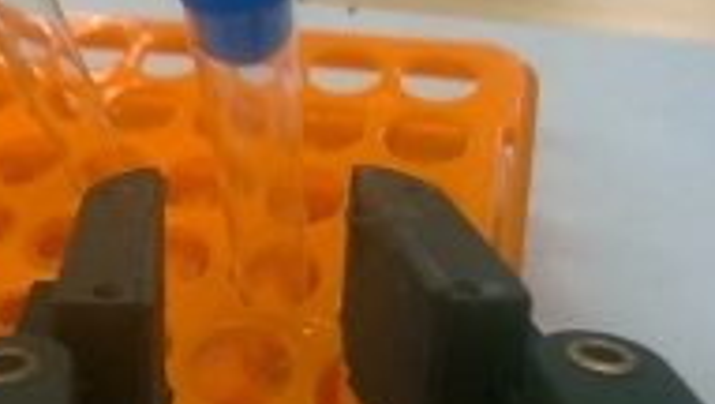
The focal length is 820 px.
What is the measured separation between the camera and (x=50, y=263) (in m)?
0.163

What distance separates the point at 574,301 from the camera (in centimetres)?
21.6

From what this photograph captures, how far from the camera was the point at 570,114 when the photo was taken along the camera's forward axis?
0.273 metres

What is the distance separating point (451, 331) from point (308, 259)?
0.087m

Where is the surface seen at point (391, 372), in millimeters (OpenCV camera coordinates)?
(3, 18, 85)

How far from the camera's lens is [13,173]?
0.185m

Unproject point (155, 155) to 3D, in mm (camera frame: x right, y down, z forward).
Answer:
(-47, -11, 184)

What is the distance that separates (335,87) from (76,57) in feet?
0.256

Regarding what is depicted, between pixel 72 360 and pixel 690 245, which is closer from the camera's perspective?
pixel 72 360

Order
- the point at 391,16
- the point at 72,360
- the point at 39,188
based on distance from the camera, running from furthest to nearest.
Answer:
1. the point at 391,16
2. the point at 39,188
3. the point at 72,360

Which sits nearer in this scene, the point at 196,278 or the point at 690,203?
the point at 196,278

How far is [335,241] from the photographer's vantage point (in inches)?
6.50

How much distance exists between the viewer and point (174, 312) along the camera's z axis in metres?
0.151

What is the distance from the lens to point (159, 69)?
21.5 cm

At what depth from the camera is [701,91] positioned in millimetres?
280

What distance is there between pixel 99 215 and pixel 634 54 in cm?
24.2

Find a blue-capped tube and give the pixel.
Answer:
[241, 80]

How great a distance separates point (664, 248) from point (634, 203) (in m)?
0.017
